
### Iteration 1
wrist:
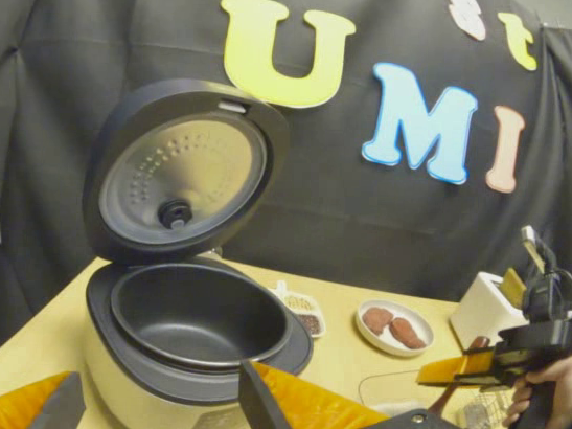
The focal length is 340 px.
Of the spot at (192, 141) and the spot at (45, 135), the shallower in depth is the spot at (192, 141).
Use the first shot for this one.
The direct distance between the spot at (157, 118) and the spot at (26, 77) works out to 28.3 in.
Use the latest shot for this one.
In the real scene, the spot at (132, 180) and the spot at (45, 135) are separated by 23.9 in, point to point.

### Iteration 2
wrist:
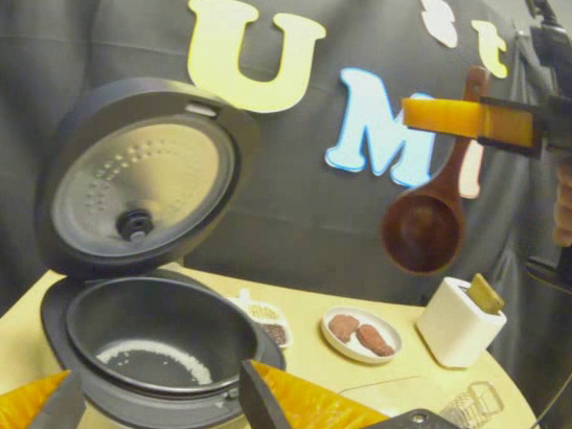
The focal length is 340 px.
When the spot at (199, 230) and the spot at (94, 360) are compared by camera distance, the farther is the spot at (199, 230).
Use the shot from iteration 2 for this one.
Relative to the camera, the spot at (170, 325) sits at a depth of 16.6 in.
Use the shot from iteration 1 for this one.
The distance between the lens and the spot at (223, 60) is 30.2 in.
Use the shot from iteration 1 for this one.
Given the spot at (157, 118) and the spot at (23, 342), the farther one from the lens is the spot at (23, 342).
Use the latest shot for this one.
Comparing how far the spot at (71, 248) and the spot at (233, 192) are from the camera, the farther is the spot at (233, 192).
